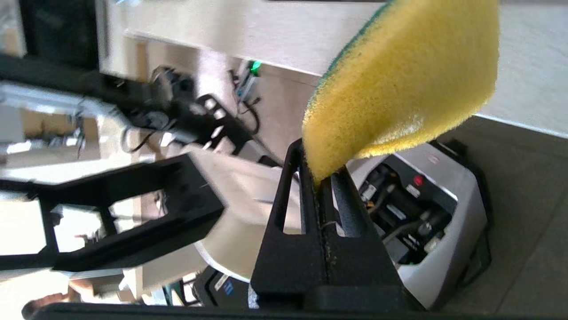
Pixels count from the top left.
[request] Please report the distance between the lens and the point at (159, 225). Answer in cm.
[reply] 24.1 centimetres
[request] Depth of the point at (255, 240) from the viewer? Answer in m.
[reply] 0.294 metres
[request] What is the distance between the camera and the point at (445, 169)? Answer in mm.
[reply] 870 millimetres
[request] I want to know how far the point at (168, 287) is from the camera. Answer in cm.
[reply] 178.0 centimetres
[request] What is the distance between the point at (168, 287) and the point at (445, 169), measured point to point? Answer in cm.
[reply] 170.6 centimetres
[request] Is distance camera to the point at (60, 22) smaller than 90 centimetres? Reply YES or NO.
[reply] NO
